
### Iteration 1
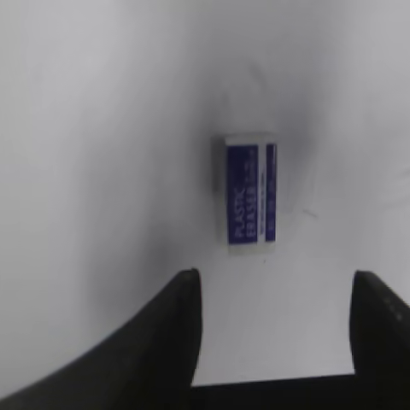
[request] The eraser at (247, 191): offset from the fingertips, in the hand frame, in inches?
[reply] 0.4 in left, then 0.6 in up, then 2.0 in forward

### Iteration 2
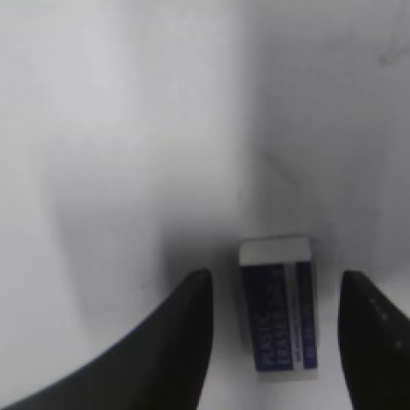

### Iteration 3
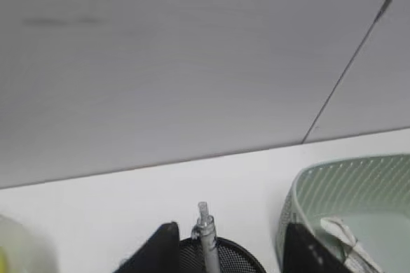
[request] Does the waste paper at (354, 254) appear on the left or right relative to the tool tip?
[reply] Right
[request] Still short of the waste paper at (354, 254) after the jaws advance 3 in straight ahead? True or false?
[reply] True
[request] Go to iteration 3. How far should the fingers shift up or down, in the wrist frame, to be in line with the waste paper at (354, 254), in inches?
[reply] 5.1 in down
